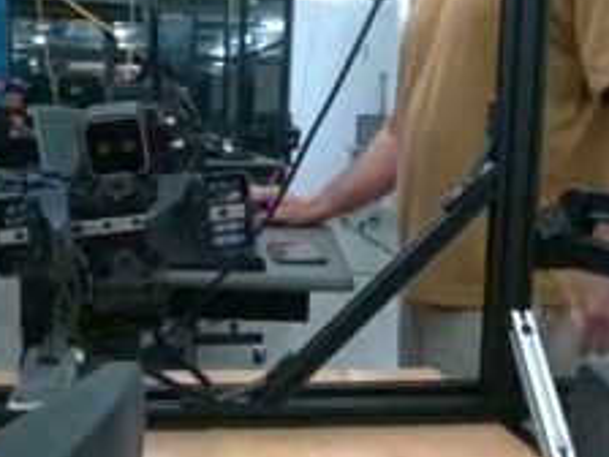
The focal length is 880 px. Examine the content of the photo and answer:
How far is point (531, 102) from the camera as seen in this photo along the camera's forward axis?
803 millimetres

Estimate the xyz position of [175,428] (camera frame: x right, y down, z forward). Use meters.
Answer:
(-0.114, 0.176, 0.772)

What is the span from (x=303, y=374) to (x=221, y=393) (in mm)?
77

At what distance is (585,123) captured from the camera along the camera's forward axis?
963 mm

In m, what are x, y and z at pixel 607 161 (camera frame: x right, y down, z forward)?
(0.327, -0.072, 0.965)

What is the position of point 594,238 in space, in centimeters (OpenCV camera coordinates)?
(27.6, 0.9, 85.0)

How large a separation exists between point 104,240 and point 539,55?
1.417 ft

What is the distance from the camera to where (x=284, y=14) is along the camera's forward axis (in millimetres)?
5165

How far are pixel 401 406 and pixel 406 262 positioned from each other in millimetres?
135

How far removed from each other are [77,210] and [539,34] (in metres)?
0.446

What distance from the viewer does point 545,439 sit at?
2.467ft

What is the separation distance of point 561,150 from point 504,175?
0.619ft

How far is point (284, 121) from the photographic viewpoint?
5.084 meters

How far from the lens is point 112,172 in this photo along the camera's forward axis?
628 mm

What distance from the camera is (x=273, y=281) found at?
1.141 m

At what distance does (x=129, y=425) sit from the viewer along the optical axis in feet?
0.316

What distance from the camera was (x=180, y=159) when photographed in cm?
64.9

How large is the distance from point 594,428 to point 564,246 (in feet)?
2.546
